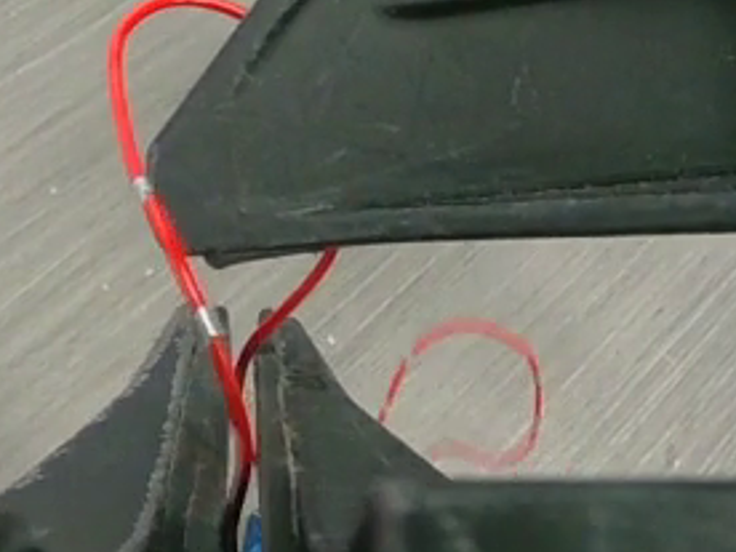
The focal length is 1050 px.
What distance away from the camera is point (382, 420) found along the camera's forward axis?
18.85 inches

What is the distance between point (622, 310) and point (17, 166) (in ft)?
0.992

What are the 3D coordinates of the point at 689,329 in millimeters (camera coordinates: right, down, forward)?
(153, 25, 523)

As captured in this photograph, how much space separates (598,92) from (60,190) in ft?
1.424

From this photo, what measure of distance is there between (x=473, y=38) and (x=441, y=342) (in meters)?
0.402

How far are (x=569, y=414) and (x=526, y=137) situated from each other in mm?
409

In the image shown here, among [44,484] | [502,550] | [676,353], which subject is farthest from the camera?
[676,353]

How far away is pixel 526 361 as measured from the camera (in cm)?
50.2

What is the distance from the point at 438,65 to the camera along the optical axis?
10.2 cm

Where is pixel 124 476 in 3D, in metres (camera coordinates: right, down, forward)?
(-0.020, 0.017, 0.087)

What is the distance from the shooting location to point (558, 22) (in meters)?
0.098

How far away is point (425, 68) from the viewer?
10.3cm

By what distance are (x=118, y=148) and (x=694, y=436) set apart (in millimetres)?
305

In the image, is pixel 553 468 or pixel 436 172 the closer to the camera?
pixel 436 172

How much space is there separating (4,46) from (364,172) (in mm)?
470

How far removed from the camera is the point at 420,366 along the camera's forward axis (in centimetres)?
49.2

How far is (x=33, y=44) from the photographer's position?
527 millimetres

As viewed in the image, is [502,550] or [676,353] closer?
[502,550]

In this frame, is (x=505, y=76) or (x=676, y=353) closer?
(x=505, y=76)

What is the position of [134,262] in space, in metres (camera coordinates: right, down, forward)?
(-0.111, -0.006, 0.488)

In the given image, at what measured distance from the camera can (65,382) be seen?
18.11 inches

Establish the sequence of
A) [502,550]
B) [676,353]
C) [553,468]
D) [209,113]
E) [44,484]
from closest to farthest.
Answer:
[502,550] → [44,484] → [209,113] → [553,468] → [676,353]

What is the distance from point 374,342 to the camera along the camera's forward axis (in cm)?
49.3
